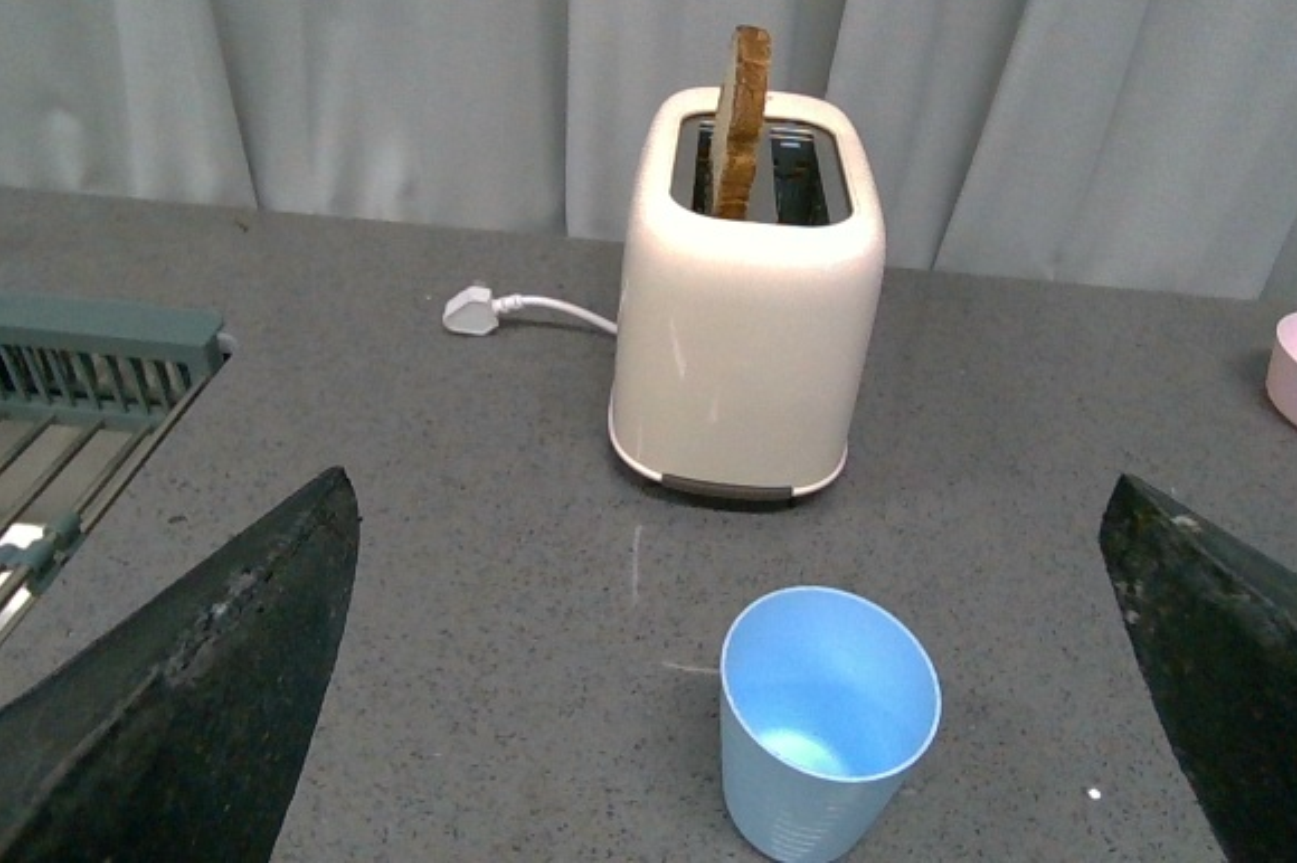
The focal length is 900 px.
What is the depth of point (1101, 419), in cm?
58.3
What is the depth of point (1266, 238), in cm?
69.3
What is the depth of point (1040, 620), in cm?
44.5
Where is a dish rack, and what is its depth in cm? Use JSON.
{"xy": [52, 392], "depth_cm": 62.6}
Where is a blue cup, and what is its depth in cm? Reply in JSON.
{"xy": [828, 683], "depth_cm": 36.5}
